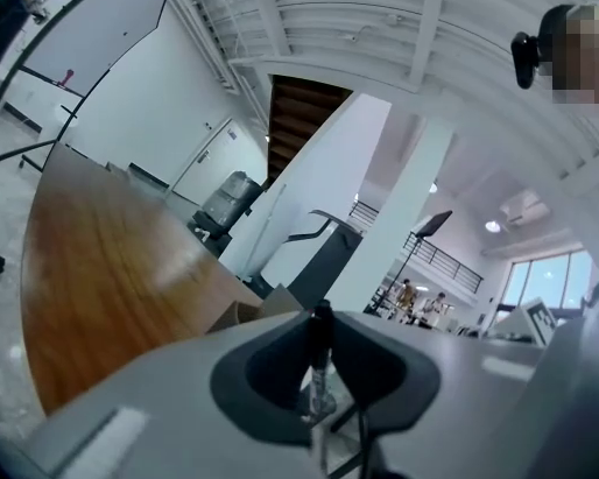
Euclidean the surface at (439, 87)–the surface at (210, 291) (centimetres):
225.5
the surface at (415, 103) / the surface at (182, 166) distance (centimetres):
369.8
estimated depth of the surface at (182, 166) (centimetres):
285.1
camera-to-surface at (210, 291) distance (centimetres):
44.4
